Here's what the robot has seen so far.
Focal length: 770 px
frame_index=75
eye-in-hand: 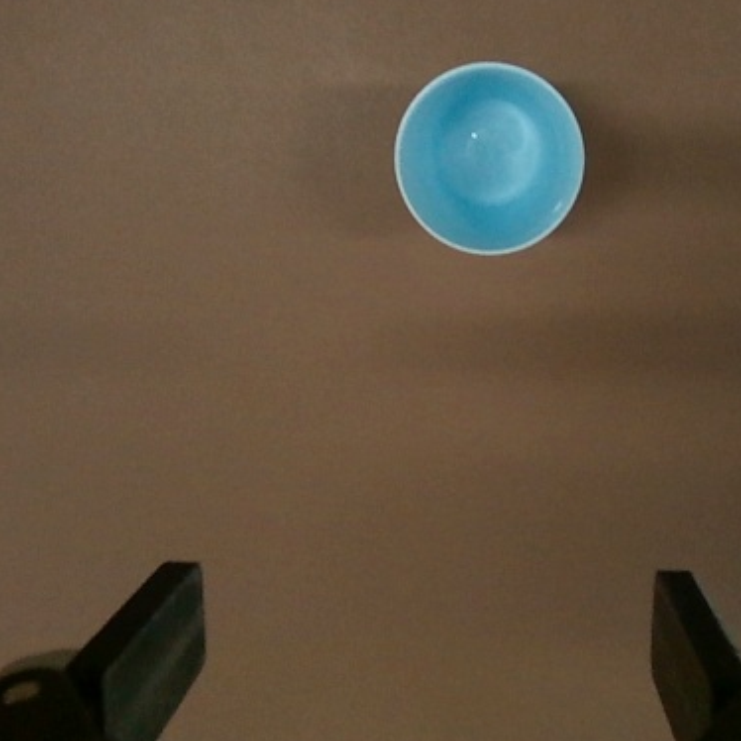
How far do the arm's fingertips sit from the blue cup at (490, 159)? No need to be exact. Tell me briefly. The gap between the jaw tips and the blue cup at (490, 159) is about 26 cm.
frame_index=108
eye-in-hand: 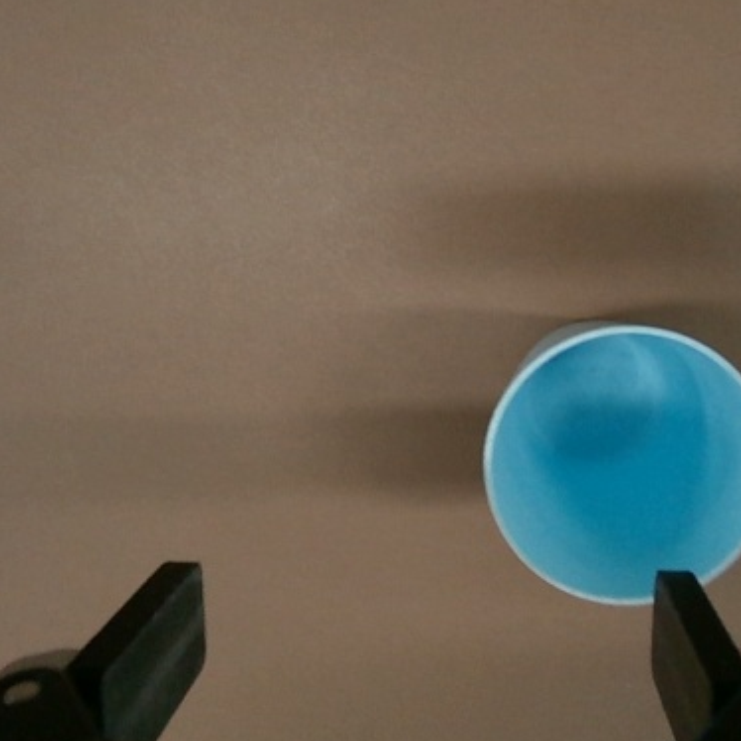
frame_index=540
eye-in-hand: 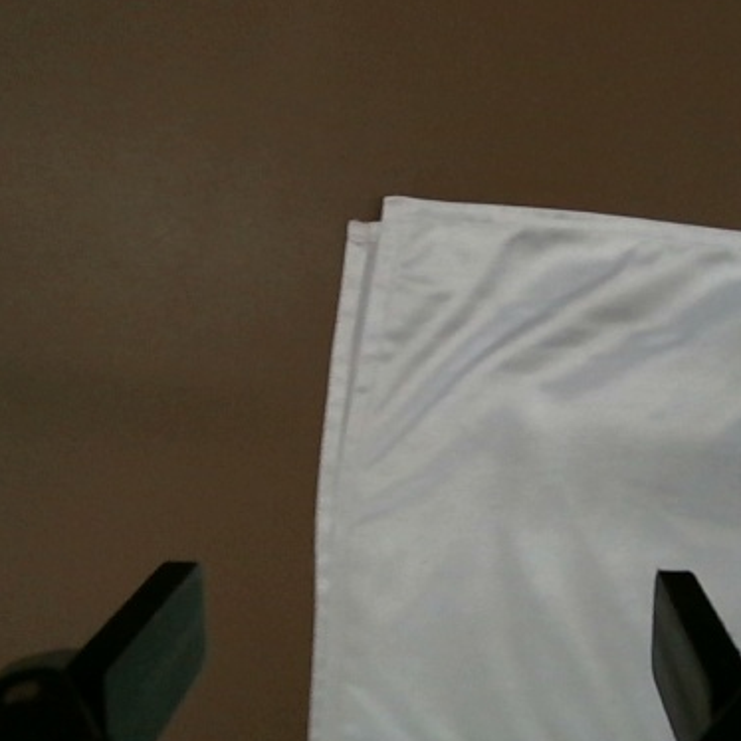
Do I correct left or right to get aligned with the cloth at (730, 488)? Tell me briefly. From the hand's current position, the cloth at (730, 488) is to the right.
